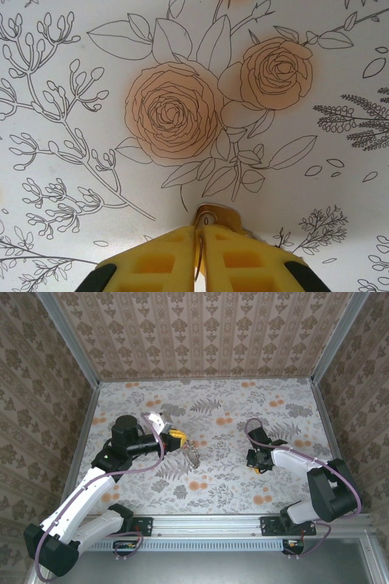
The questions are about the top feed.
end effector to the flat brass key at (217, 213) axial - 0.008 m
